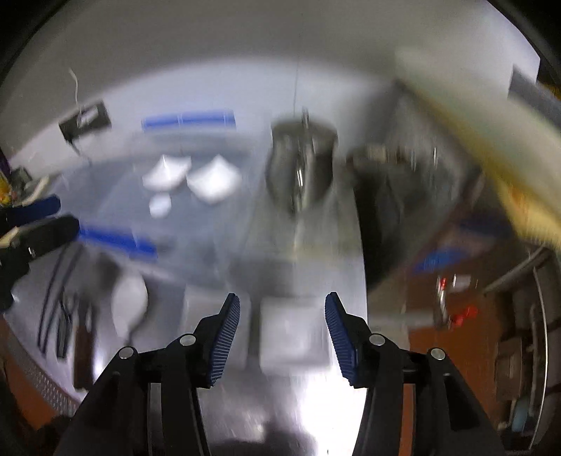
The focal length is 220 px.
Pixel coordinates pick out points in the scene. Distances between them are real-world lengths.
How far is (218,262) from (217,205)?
0.114 metres

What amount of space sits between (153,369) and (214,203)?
0.360 meters

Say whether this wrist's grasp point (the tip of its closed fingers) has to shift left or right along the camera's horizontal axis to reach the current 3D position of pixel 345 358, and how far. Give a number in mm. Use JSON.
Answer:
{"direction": "right", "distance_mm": 26}

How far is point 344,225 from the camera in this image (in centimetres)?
38.0

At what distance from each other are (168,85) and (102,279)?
0.411 metres

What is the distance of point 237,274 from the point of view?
329 millimetres

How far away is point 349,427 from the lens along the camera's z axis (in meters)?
0.221

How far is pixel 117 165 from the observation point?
454 millimetres

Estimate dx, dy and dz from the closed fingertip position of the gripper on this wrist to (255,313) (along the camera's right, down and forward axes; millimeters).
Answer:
(-36, 60, 173)

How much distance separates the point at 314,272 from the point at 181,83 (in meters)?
0.447

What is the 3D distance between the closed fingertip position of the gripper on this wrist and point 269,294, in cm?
19.2

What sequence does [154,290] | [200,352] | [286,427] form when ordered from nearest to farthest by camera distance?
[200,352], [286,427], [154,290]

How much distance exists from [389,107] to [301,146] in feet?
0.724

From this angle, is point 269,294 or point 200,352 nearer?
point 200,352

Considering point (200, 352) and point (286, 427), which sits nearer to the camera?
point (200, 352)

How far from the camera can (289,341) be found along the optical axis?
27.3 cm

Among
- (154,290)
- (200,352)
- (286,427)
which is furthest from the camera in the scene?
(154,290)

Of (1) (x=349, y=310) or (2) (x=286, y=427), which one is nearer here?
(2) (x=286, y=427)

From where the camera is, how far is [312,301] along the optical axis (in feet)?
1.031

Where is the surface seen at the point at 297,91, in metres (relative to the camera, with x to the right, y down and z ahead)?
(0.032, -0.285, 0.323)

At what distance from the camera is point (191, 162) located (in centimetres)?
44.2

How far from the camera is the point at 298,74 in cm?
29.4

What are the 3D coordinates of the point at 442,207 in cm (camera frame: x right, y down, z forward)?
(20.3, -4.9, 21.3)

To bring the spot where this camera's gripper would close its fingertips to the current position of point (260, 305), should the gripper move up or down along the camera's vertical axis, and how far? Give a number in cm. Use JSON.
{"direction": "down", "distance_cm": 4.9}

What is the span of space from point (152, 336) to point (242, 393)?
0.159 m

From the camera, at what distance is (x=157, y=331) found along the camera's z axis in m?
0.279

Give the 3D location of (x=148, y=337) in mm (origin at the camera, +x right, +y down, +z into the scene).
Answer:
(-202, 140, 270)
